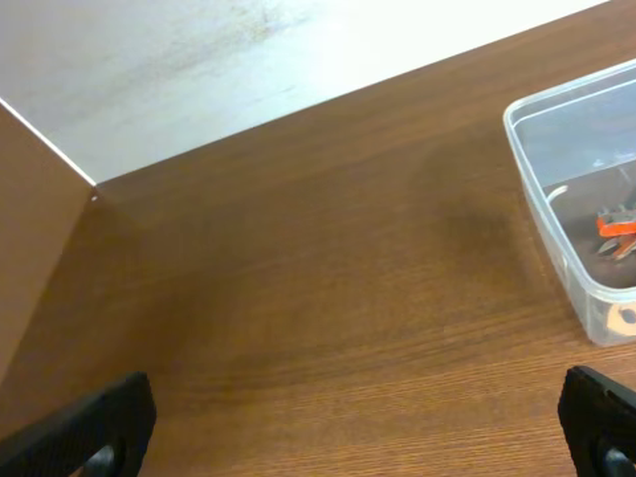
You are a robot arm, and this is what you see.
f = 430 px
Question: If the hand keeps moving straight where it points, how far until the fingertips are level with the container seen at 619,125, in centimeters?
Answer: about 29.5 centimeters

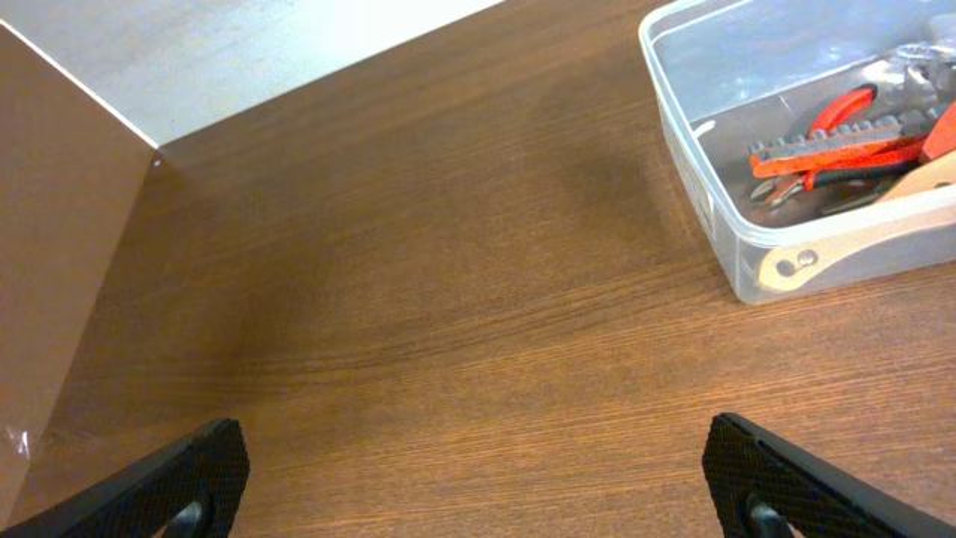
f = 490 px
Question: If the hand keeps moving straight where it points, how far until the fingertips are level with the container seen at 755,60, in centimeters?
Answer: about 30.1 centimeters

